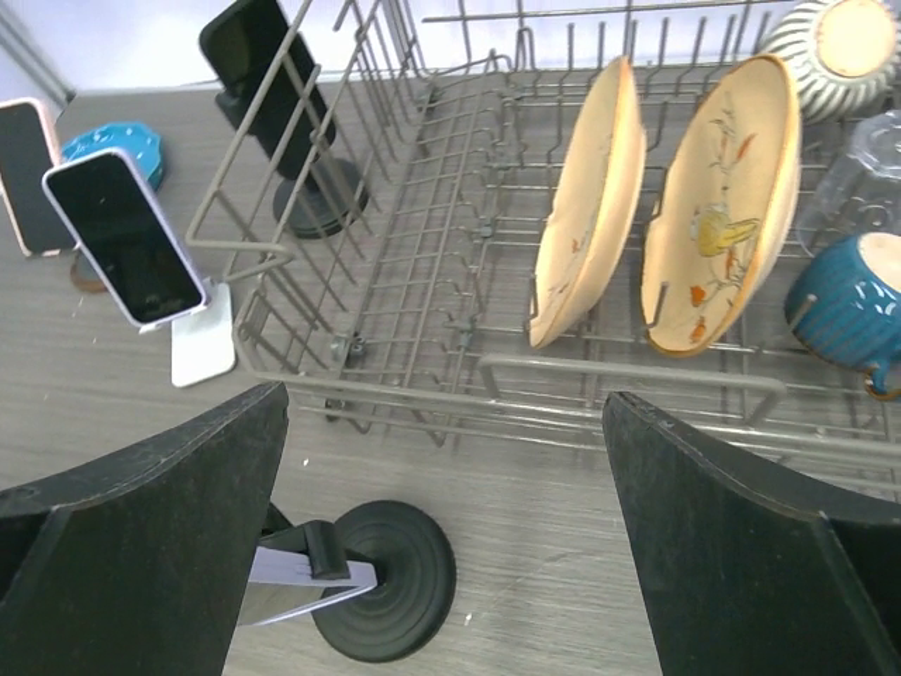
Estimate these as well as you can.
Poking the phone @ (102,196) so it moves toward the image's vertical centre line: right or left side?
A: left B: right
A: left
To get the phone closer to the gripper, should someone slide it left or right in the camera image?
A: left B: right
B: right
